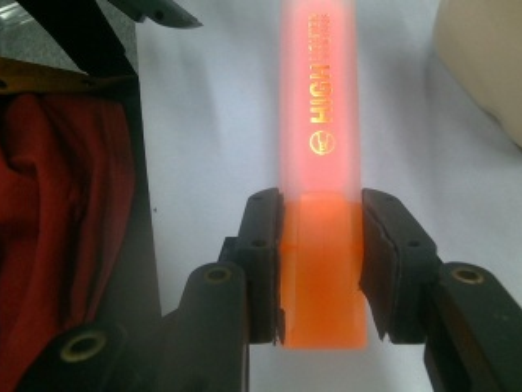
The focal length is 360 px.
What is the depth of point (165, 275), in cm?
15.7
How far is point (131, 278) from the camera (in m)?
0.243
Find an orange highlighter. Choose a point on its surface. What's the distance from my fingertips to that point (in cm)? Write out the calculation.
Where the fingertips would meet: pixel (316, 216), depth ≈ 11.2 cm
Orange highlighter: pixel (320, 298), depth ≈ 8.0 cm
Ahead = object depth − fingertip depth = 8.0 − 11.2 = -3.2 cm
Right of the fingertips ≈ -0.2 cm
Down from the fingertips ≈ 1.7 cm
Total distance = √(ahead² + right² + down²) = √((-3.2)² + (-0.2)² + 1.7²) = 3.6 cm
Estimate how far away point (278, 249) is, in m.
0.075
